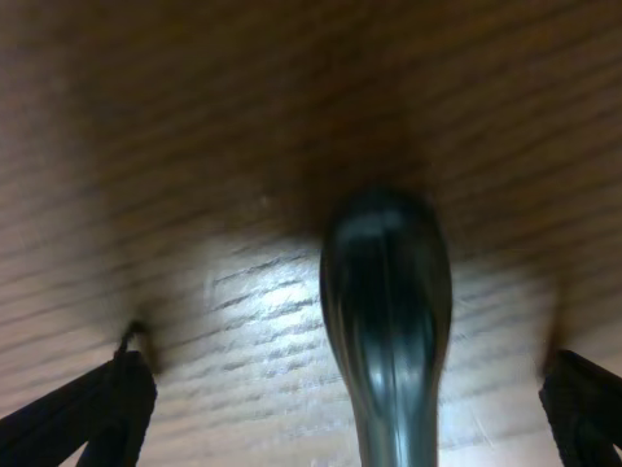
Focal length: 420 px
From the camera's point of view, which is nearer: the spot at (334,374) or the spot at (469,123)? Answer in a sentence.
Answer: Weighing the spot at (334,374) against the spot at (469,123) for camera distance, the nearer is the spot at (469,123).
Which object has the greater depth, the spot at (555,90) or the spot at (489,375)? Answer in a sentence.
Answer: Of the spot at (555,90) and the spot at (489,375), the more distant from the viewpoint is the spot at (489,375).
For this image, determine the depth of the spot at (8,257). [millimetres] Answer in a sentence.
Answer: The camera sees the spot at (8,257) at a depth of 94mm.
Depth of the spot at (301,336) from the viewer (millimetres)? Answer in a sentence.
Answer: The distance between the camera and the spot at (301,336) comes out to 96mm.
